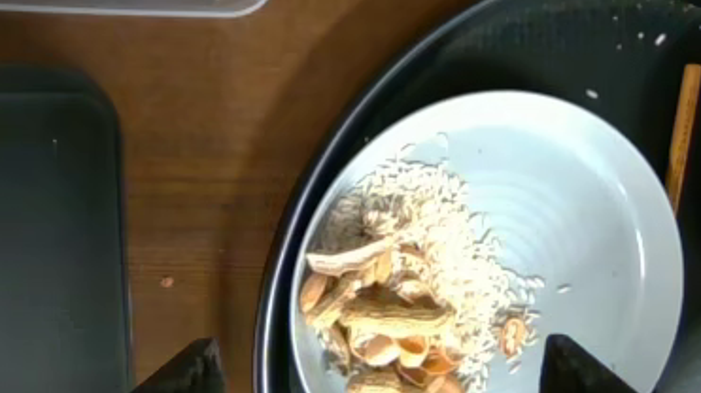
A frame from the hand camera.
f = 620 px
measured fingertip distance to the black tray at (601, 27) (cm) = 24.5
